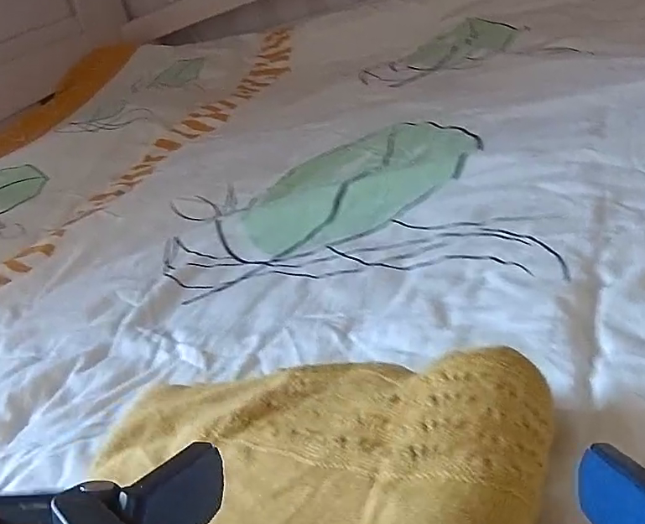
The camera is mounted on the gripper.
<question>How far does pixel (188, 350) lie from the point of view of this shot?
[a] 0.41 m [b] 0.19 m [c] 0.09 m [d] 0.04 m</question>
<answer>a</answer>
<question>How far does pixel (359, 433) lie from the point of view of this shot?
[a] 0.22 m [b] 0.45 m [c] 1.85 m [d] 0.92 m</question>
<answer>a</answer>
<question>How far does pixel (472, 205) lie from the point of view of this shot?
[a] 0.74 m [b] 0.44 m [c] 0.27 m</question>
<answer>b</answer>
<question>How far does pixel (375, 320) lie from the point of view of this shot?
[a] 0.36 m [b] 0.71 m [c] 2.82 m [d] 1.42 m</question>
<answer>a</answer>
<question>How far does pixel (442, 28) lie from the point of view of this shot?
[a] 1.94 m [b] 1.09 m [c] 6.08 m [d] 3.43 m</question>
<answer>b</answer>
